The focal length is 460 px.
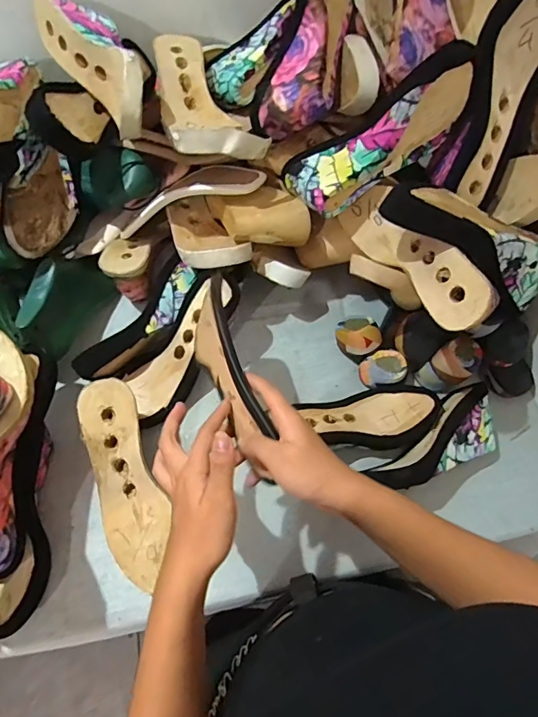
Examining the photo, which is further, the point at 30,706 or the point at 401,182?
the point at 30,706

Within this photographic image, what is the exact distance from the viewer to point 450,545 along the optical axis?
1.128ft

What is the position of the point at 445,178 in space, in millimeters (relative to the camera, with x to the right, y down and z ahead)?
(197, -201, 518)

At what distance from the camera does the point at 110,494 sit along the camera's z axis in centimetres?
51.8

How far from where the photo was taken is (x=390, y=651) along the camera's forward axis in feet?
1.134

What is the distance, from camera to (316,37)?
52.3 centimetres

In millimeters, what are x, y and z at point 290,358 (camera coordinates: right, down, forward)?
(29, 0, 647)

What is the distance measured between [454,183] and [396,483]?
33.8 centimetres

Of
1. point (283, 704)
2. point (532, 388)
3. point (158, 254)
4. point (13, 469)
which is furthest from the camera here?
point (158, 254)

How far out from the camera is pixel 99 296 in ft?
2.099

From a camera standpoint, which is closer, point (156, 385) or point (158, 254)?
point (156, 385)

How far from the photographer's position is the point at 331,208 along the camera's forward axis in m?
0.535

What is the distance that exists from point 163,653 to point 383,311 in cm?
50.5

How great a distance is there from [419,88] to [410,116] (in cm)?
2.5

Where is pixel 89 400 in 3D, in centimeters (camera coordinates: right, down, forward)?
(-19.3, 4.5, 49.8)

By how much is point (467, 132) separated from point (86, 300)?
510mm

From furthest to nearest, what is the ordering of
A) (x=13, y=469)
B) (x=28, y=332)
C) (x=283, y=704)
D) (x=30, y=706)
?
(x=30, y=706) > (x=28, y=332) > (x=13, y=469) > (x=283, y=704)

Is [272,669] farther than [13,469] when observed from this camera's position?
No

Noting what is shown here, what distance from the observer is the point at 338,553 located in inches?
21.27

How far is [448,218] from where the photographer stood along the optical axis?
44.3 cm

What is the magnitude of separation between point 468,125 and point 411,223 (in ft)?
0.505

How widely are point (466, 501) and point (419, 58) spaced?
517 mm

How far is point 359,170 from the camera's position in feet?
1.689
